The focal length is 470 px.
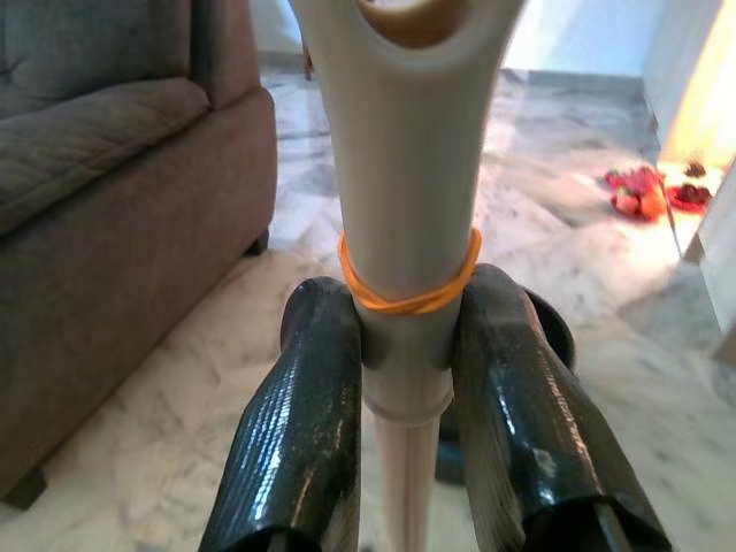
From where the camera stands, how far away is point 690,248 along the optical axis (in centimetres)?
132.5

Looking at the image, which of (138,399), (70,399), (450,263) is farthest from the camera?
(138,399)

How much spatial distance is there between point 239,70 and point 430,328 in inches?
43.03

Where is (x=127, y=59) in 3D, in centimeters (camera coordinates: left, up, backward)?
(45.3, 39.6, -86.6)

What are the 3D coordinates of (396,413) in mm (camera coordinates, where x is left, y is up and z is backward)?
(-6, -32, -108)

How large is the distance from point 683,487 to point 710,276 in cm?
60.4

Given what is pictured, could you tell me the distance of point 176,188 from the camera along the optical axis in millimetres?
905

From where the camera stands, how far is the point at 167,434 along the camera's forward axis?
92.6cm

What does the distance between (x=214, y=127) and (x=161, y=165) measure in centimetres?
16.2

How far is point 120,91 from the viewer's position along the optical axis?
0.833m

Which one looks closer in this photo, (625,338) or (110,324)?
(110,324)

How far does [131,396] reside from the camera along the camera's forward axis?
0.999 meters

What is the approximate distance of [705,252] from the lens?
48.37 inches

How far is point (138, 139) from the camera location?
823 millimetres

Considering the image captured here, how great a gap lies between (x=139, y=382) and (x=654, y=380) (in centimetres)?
111.5

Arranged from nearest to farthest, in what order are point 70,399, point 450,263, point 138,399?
1. point 450,263
2. point 70,399
3. point 138,399

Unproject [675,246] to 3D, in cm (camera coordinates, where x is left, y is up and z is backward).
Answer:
(-91.2, 8.1, -140.6)

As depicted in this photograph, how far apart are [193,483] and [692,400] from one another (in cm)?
99.1

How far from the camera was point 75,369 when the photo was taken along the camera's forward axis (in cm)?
81.0

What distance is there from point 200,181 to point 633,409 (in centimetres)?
98.9

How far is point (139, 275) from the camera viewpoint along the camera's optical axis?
874 mm

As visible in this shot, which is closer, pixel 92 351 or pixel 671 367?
pixel 92 351

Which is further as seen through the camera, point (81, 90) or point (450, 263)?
point (81, 90)
